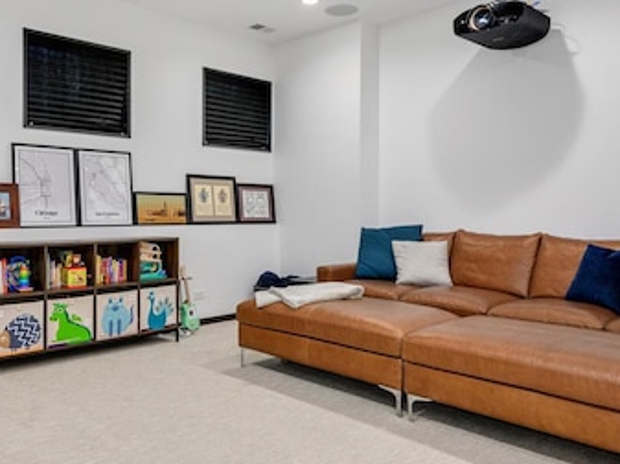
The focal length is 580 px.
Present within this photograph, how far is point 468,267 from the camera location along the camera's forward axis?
4.76 metres

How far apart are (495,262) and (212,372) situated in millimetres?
2293

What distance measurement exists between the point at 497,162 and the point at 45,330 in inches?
153

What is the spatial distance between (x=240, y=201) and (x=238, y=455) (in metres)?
3.64

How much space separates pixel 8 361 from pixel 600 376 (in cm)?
385

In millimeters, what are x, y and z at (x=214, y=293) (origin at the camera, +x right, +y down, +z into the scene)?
(-985, 618, 5865)

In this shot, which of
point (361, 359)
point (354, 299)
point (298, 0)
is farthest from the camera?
point (298, 0)

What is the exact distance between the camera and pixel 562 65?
15.6 ft

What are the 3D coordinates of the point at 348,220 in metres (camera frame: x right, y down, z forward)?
(0.36, -0.12, 5.80)

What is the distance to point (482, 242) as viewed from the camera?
15.7 ft

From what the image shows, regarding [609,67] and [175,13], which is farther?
[175,13]

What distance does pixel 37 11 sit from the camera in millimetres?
4486

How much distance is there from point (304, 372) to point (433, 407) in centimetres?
98

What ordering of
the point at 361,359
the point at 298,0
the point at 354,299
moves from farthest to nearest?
the point at 298,0 → the point at 354,299 → the point at 361,359

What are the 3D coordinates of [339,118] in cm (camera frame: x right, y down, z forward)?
(27, -114, 586)

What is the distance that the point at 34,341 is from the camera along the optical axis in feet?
13.5

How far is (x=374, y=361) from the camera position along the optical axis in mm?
3436

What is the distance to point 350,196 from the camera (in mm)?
5776

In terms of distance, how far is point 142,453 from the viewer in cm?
274

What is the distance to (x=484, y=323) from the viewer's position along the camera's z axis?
3.48 m

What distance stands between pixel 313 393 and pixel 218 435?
2.90 feet

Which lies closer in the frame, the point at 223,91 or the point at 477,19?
the point at 477,19

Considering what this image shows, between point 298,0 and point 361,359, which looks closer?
point 361,359
